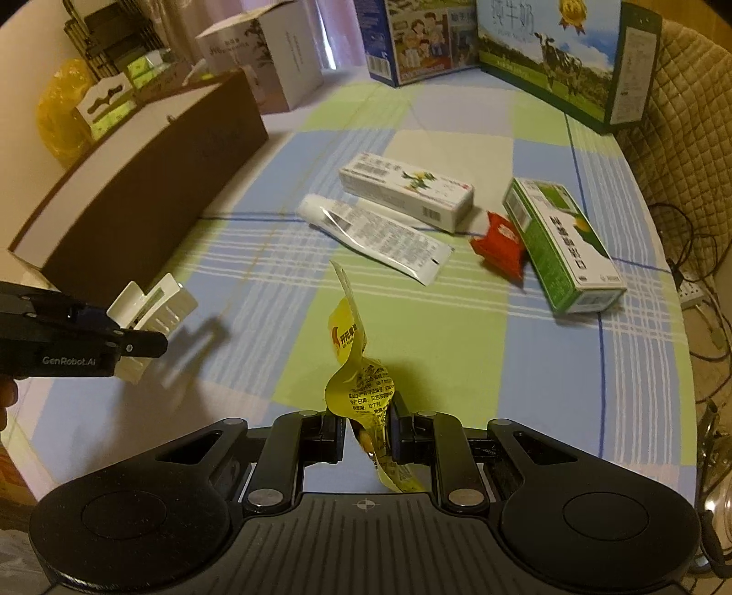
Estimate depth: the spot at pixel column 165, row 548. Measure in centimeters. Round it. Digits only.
4
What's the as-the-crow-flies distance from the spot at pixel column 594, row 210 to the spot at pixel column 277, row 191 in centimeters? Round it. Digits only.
34
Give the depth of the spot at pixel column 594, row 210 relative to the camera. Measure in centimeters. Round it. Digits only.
27
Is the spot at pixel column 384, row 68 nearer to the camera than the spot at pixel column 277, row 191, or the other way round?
spot at pixel column 277, row 191
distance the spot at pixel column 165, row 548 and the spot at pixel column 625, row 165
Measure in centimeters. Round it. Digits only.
48
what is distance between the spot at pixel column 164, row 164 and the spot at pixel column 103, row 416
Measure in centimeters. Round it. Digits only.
26
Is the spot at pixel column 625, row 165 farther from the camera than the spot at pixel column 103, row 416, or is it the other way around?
spot at pixel column 625, row 165
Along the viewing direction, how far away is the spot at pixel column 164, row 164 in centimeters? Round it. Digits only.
29
